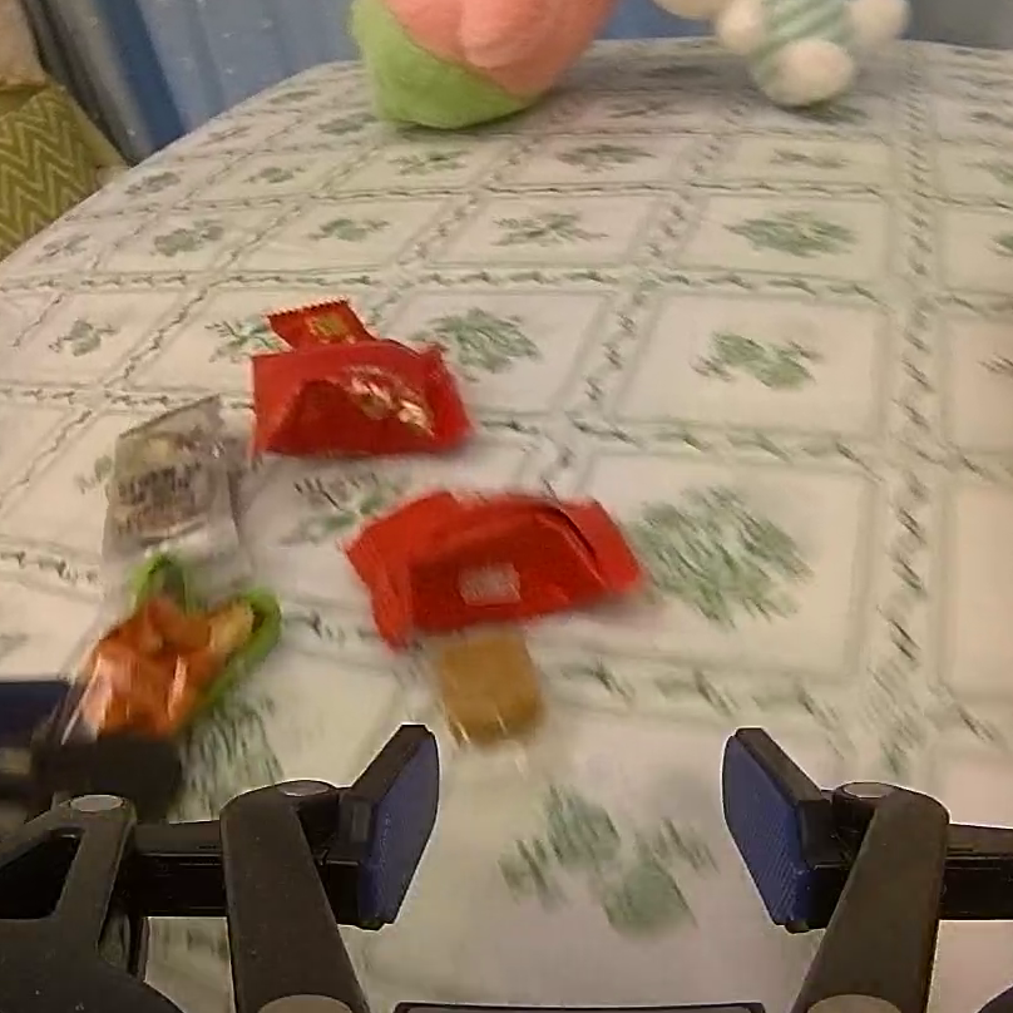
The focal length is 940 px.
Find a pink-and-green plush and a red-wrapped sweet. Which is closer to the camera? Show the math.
Pink-and-green plush: pixel (479, 4), depth ≈ 41.3 cm
Red-wrapped sweet: pixel (444, 558), depth ≈ 21.0 cm
Comparison: 21.0 < 41.3
Closer to the camera: red-wrapped sweet
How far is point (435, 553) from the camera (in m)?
0.209
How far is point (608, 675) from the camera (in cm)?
20.7
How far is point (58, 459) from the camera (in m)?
0.309
